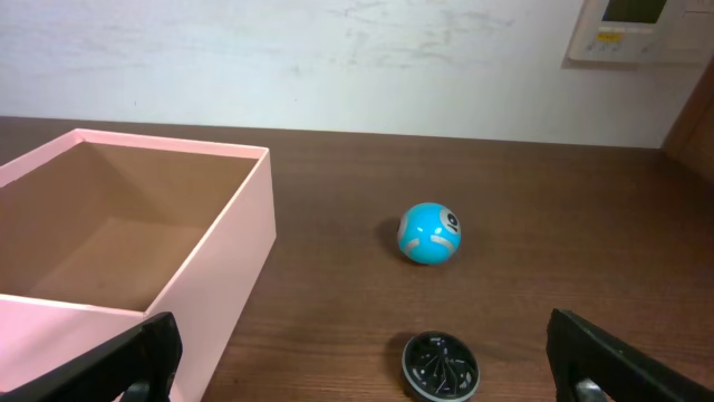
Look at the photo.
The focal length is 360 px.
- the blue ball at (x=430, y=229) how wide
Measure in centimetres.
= 5.6
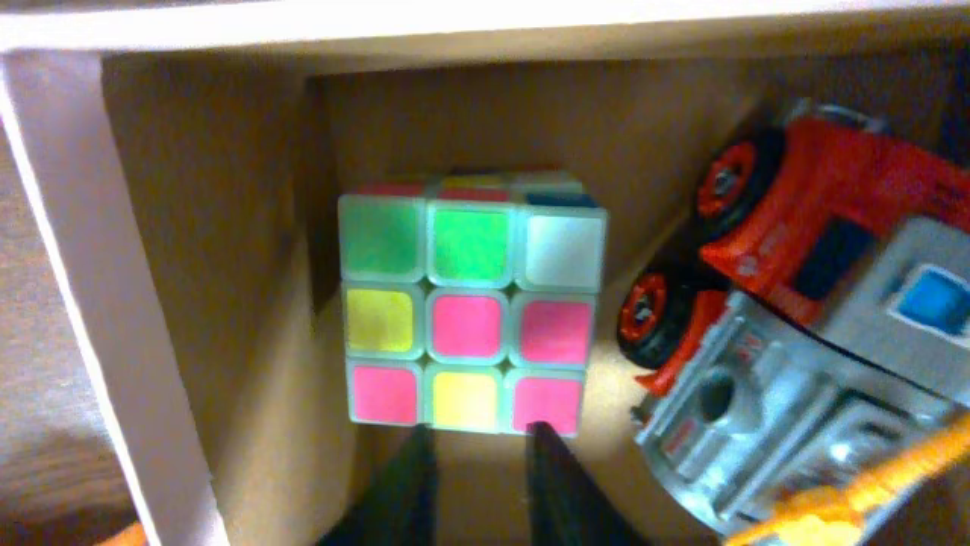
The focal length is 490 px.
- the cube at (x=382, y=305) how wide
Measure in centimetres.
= 1.8
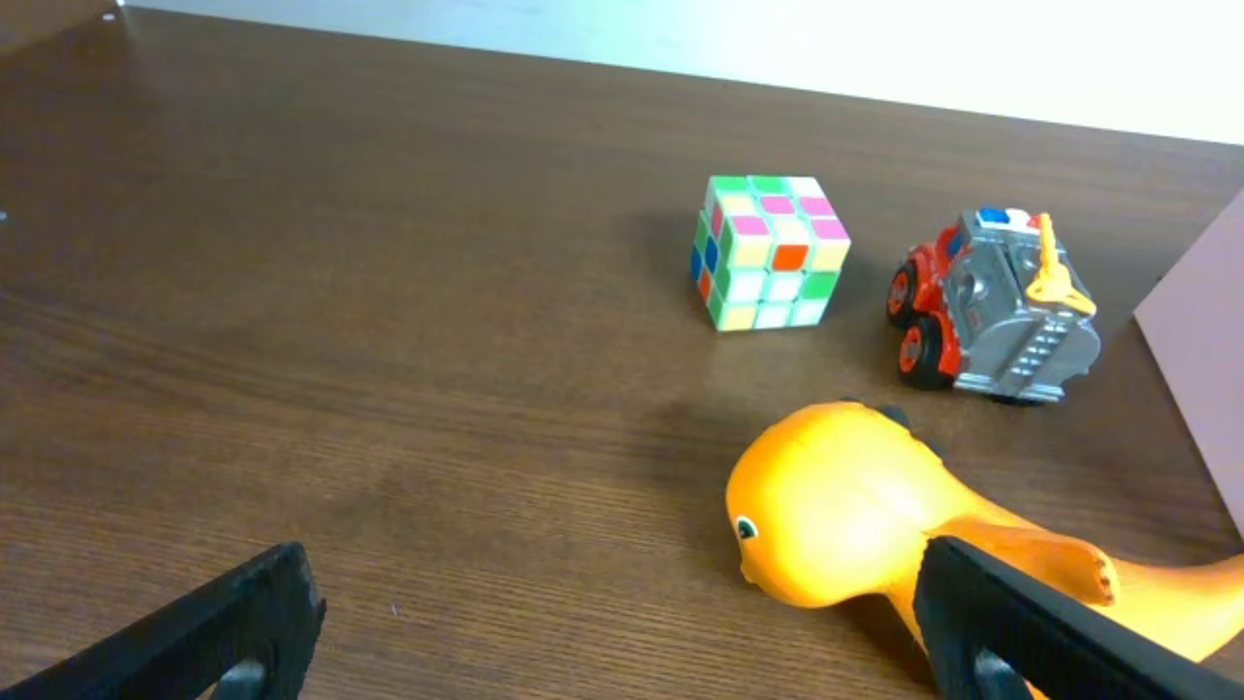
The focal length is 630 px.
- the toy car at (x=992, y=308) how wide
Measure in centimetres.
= 9.6
